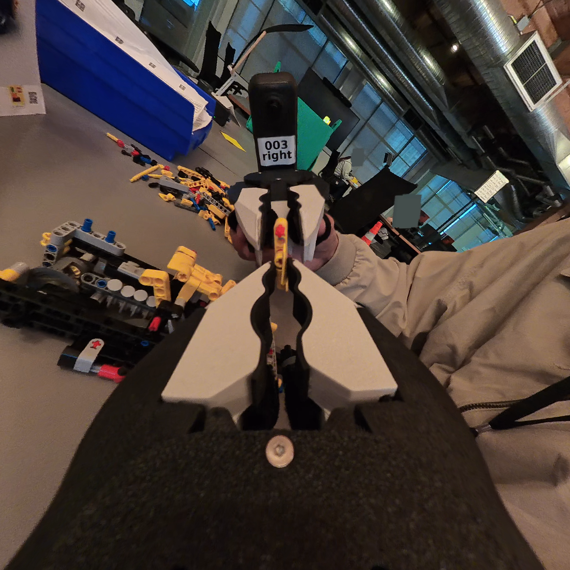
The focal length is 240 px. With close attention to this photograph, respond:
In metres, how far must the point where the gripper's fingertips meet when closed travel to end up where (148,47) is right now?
0.58

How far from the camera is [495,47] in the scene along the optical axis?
257.9cm

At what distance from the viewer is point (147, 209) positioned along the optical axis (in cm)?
29.2

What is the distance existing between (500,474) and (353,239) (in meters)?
0.32

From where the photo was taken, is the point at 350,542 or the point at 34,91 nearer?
the point at 350,542

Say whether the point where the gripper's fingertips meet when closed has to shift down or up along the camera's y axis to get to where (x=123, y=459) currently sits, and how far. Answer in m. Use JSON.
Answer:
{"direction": "down", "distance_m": 0.052}

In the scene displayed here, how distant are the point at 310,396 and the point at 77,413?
139mm

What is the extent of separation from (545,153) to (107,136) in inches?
199.69

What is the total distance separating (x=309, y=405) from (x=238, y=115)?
164.1cm

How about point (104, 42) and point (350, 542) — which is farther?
point (104, 42)

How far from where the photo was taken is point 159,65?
46.1cm

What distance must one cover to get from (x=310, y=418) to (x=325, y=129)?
4.547 feet

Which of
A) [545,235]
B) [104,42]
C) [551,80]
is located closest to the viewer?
[104,42]

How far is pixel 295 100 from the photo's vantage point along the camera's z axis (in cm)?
22.0

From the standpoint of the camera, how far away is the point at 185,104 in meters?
0.36

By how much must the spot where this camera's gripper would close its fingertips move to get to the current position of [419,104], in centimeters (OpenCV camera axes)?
(265.0, -355.8, 457.6)

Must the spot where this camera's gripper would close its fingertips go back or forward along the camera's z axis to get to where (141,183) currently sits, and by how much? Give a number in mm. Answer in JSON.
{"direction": "forward", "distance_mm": 168}

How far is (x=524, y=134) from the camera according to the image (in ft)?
10.65

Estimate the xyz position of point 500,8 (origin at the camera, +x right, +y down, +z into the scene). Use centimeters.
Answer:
(219.1, -281.0, 243.0)

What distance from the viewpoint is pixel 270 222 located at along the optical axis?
212 millimetres

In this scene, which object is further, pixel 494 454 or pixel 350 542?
pixel 494 454

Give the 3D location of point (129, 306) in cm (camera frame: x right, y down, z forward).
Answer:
(-11.1, 1.6, 17.1)

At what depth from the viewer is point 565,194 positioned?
3.63 m

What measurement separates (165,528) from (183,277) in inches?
5.38

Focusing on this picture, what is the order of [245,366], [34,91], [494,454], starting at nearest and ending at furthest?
[245,366] → [494,454] → [34,91]

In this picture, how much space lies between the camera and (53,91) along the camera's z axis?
344 millimetres

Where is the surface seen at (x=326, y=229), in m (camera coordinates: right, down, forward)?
(0.046, -0.063, 0.268)
